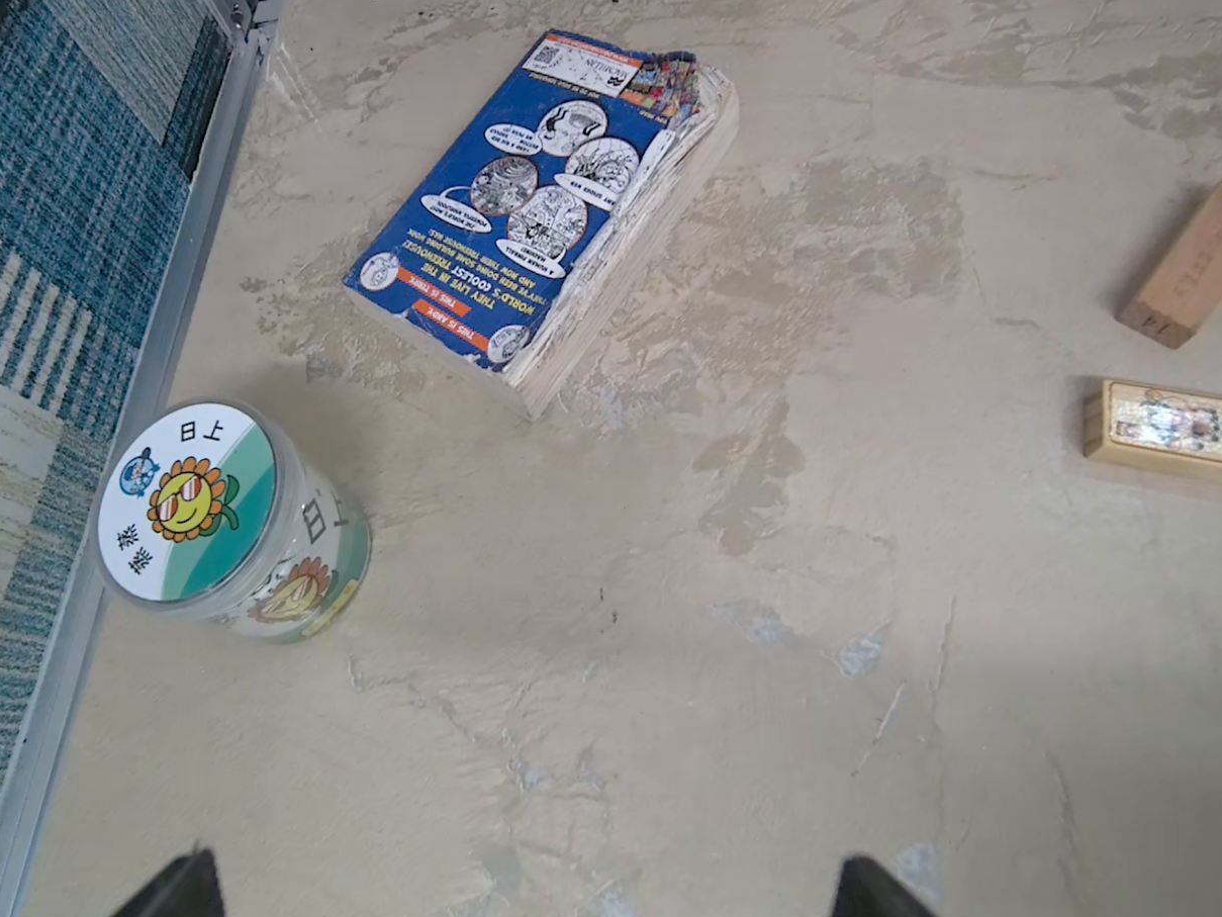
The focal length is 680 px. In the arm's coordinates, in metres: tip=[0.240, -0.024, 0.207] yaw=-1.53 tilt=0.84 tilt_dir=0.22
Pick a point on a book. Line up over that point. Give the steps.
Book: pixel (506, 260)
Spot straight below the gripper: (615, 752)
Offset right in the picture ≈ -0.042 m
Offset up in the picture ≈ 0.216 m
Picture right, in the arm's axes = (cos(yaw), sin(yaw)) = (cos(-1.53), sin(-1.53)) = (0.041, -0.999)
Picture up, in the arm's axes = (-sin(yaw), cos(yaw)) = (0.999, 0.041)
Move = offset right · picture right + offset up · picture up = -0.042 · (0.041, -0.999) + 0.216 · (0.999, 0.041) = (0.214, 0.051) m
New position = tip + move = (0.240, -0.024) + (0.214, 0.051) = (0.454, 0.027) m
Distance to move = √(0.214² + 0.051²) = 0.220 m
Already lined up (within 0.02 m)? 0.220 ≥ 0.02, so no
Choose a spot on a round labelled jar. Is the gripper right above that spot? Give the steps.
Round labelled jar: pixel (230, 533)
Spot straight below the gripper: (615, 752)
Offset right in the picture ≈ -0.133 m
Offset up in the picture ≈ 0.074 m
Picture right, in the arm's axes = (cos(yaw), sin(yaw)) = (cos(-1.53), sin(-1.53)) = (0.041, -0.999)
Picture up, in the arm's axes = (-sin(yaw), cos(yaw)) = (0.999, 0.041)
Move = offset right · picture right + offset up · picture up = -0.133 · (0.041, -0.999) + 0.074 · (0.999, 0.041) = (0.068, 0.136) m
New position = tip + move = (0.240, -0.024) + (0.068, 0.136) = (0.308, 0.112) m
Distance to move = √(0.068² + 0.136²) = 0.152 m
Lined up (within 0.02 m)? 0.152 ≥ 0.02, so no
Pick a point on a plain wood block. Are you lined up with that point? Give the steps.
Plain wood block: pixel (1214, 247)
Spot straight below the gripper: (615, 752)
Offset right in the picture ≈ 0.267 m
Offset up in the picture ≈ 0.187 m
Picture right, in the arm's axes = (cos(yaw), sin(yaw)) = (cos(-1.53), sin(-1.53)) = (0.041, -0.999)
Picture up, in the arm's axes = (-sin(yaw), cos(yaw)) = (0.999, 0.041)
Move = offset right · picture right + offset up · picture up = 0.267 · (0.041, -0.999) + 0.187 · (0.999, 0.041) = (0.198, -0.259) m
New position = tip + move = (0.240, -0.024) + (0.198, -0.259) = (0.438, -0.283) m
Distance to move = √(0.198² + (-0.259)²) = 0.326 m
Lined up (within 0.02 m)? 0.326 ≥ 0.02, so no
